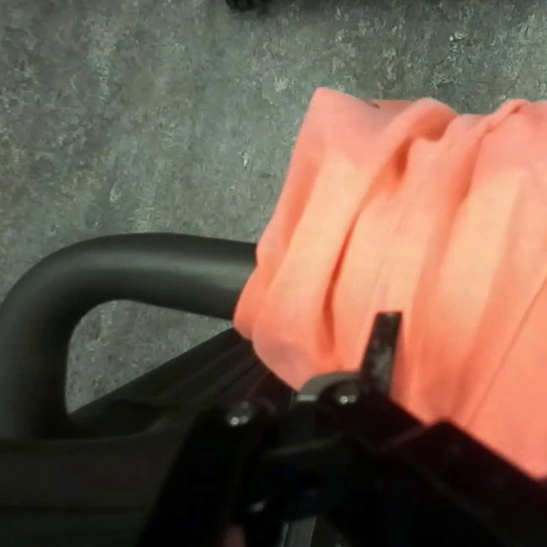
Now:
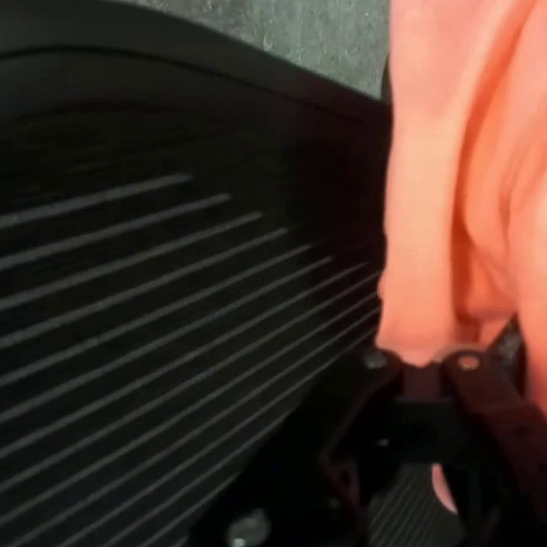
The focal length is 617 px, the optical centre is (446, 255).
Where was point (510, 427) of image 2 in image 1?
on the gripper
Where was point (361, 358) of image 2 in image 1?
on the gripper
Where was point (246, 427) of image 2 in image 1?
on the gripper
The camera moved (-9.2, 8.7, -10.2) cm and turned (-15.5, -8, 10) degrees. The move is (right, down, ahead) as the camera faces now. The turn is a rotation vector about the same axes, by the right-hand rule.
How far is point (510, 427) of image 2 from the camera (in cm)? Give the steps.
In image 1: it moves with the camera, so can't triangulate
Depth ≈ 9.6 cm
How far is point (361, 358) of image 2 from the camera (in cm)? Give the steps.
In image 1: it moves with the camera, so can't triangulate
Depth ≈ 12.9 cm
